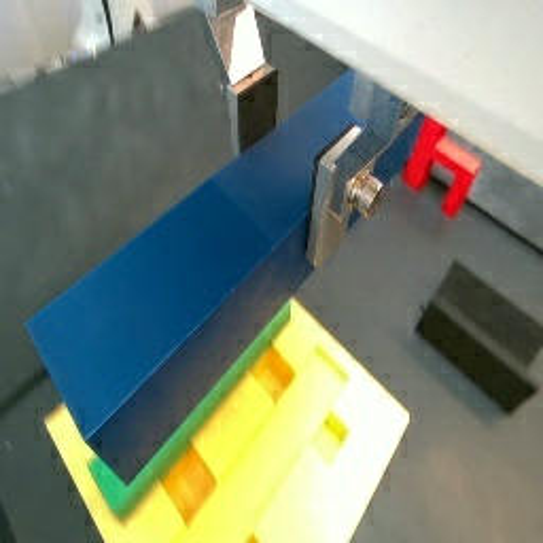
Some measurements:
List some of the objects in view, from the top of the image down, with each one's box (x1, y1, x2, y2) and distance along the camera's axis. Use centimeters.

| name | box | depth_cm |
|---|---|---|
| red plastic block | [403, 117, 481, 216] | 49.8 |
| black block | [416, 263, 543, 411] | 40.7 |
| yellow plastic board | [47, 301, 409, 543] | 29.3 |
| green plastic block | [89, 301, 291, 518] | 23.6 |

